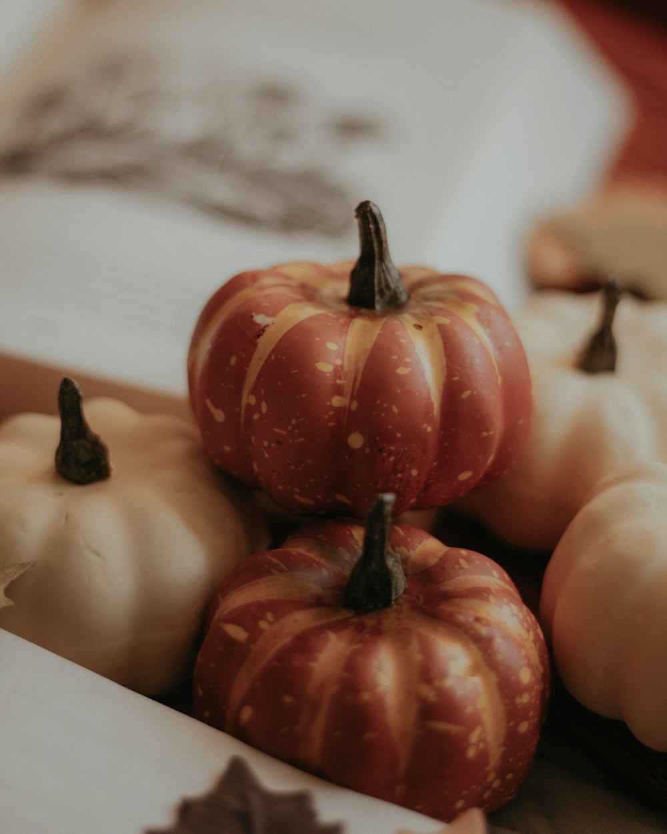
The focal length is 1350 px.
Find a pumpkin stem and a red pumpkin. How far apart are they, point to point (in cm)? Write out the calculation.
Pumpkin stem: at (376, 563), depth ≈ 28.2 cm
Red pumpkin: at (379, 664), depth ≈ 27.7 cm
Gap across the image ≈ 2.0 cm
Depth gap = 28.2 - 27.7 = 0.5 cm
Total distance = sqrt(gap across the image^2 + depth gap^2) = sqrt(2.0^2 + 0.5^2) = 2.1 cm
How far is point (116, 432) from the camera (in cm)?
35.7
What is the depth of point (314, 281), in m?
0.335
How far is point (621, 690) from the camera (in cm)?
30.5
